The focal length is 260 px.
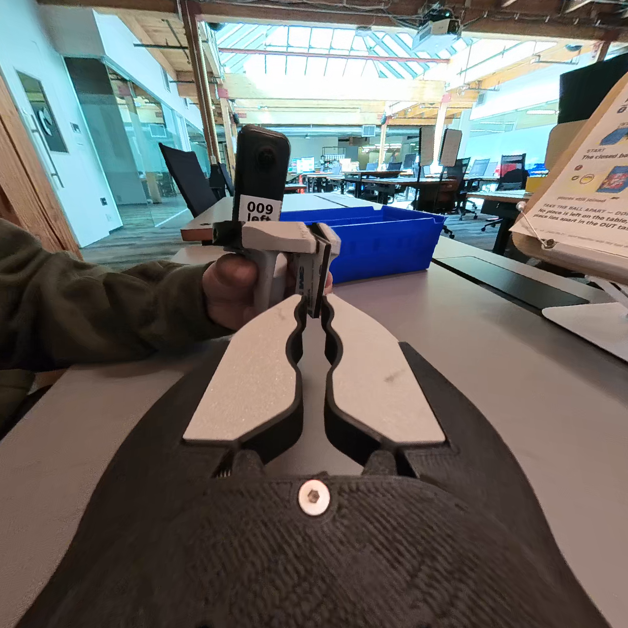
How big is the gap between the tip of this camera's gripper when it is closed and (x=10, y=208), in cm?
84.8

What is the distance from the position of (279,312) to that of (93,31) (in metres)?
6.096

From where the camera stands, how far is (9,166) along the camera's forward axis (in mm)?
597

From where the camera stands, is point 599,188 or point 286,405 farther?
point 599,188

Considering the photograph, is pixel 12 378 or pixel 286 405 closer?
pixel 286 405

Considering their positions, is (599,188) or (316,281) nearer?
(316,281)

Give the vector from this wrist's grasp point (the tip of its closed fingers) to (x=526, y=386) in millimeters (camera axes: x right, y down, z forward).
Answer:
(199, 76, 102)

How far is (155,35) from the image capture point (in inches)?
181.27

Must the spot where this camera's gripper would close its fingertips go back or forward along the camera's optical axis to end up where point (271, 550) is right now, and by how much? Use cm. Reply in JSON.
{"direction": "back", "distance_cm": 10.1}

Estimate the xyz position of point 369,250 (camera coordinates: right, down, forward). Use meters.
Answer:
(0.097, -0.111, 0.463)

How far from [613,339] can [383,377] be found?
0.394 meters

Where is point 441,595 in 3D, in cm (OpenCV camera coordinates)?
(1.9, 4.2, 3.9)

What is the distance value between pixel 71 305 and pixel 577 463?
0.445 m

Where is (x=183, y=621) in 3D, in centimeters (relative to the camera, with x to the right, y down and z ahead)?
(-1.8, 4.3, 3.7)

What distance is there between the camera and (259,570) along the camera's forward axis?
0.041m

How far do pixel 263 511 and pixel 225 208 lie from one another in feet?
4.233

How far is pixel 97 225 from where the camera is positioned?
4.062 m

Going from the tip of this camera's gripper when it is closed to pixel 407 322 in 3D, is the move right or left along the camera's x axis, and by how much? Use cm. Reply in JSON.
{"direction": "right", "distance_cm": 12.5}

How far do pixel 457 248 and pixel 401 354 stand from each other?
0.701 metres

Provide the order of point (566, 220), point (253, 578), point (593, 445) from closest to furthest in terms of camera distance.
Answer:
point (253, 578), point (593, 445), point (566, 220)

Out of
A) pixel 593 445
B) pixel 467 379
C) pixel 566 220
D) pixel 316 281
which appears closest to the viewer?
pixel 316 281

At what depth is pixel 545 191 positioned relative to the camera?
32.2 centimetres

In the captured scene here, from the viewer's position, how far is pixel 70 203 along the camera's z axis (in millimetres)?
3602

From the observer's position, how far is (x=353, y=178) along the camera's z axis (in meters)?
4.556

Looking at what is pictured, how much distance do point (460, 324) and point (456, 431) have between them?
322 millimetres

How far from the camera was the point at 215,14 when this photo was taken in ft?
12.283

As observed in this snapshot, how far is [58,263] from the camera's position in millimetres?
278
